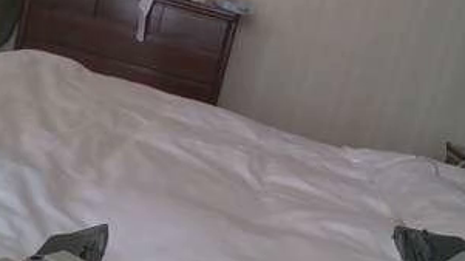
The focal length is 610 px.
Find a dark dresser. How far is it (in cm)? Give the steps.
Location: (81, 16)
Edge pixels: (24, 5), (227, 59)
Span in the image = sqrt((227 - 24)^2 + (59 - 5)^2) = 210 px
Physical span: about 114.7 cm
Depth = focal length * physical span / span in the image = 610 * 114.7 / 210 = 333.2 cm
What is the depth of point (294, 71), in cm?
373.6
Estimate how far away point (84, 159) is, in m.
0.990
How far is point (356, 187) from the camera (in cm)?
130.1
